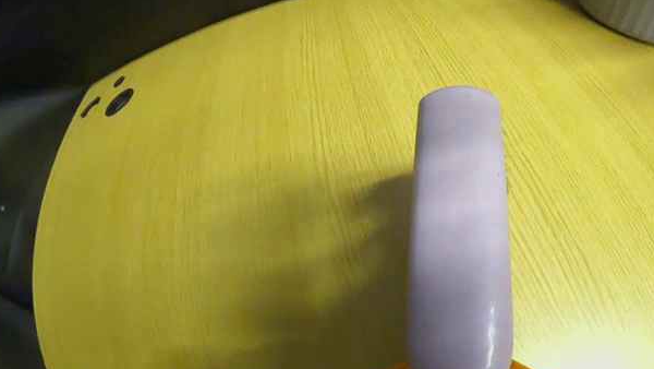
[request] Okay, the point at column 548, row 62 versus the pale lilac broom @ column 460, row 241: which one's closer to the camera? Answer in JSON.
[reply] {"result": "pale lilac broom @ column 460, row 241"}
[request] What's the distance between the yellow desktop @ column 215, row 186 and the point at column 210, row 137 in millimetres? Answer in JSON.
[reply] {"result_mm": 61}
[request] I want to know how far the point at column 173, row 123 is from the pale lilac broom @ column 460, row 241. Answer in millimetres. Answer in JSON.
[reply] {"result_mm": 323}
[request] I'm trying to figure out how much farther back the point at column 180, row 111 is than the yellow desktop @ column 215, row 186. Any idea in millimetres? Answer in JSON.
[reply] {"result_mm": 70}
